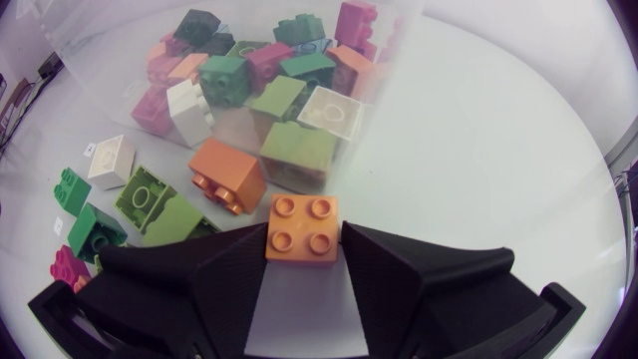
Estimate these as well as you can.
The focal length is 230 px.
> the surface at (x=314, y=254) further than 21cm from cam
Nope
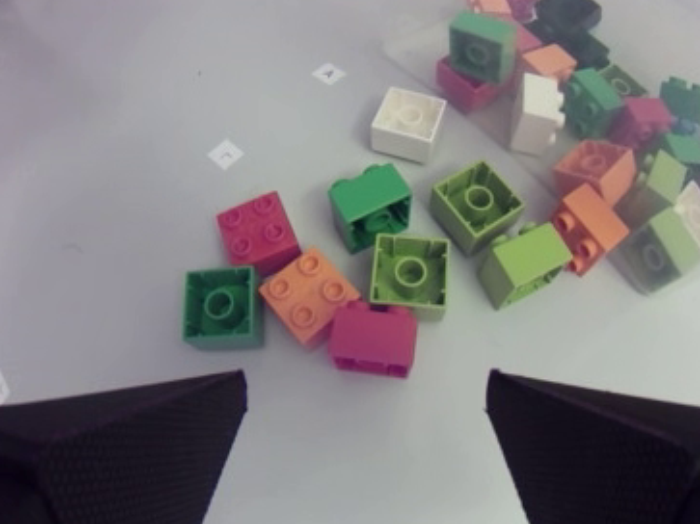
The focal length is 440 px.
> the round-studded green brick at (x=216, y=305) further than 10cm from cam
Yep
